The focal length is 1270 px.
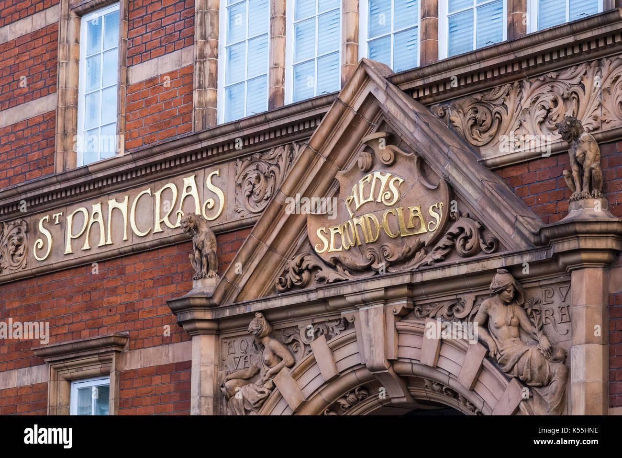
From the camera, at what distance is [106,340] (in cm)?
1394

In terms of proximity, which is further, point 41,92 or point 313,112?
point 41,92

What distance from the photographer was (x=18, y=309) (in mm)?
15391

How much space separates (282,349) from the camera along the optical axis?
1234 cm

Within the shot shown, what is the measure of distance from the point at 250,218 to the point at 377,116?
73.7 inches

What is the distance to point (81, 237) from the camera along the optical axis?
48.4 ft

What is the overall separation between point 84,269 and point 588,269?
6.68 metres

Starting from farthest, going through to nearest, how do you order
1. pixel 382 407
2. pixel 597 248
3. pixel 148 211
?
1. pixel 148 211
2. pixel 382 407
3. pixel 597 248

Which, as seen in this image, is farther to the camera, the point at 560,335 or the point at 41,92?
the point at 41,92

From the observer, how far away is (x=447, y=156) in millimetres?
11148

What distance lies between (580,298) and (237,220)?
4.28m

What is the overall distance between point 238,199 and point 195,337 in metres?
1.48

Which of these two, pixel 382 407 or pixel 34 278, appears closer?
pixel 382 407

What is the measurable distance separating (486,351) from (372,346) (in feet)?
4.14

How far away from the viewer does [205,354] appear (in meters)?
12.9

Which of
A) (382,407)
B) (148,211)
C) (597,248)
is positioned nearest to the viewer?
(597,248)

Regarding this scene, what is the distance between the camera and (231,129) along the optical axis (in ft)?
43.3

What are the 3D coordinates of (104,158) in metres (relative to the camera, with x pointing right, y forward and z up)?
(-2.37, 14.62, 0.80)

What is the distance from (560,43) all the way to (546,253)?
180cm

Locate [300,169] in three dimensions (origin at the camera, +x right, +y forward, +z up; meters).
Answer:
(-0.10, 12.37, 0.58)

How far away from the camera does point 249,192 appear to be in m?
13.1

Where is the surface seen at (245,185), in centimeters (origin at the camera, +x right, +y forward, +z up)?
(-68, 1318, 45)

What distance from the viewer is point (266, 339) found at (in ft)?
40.9
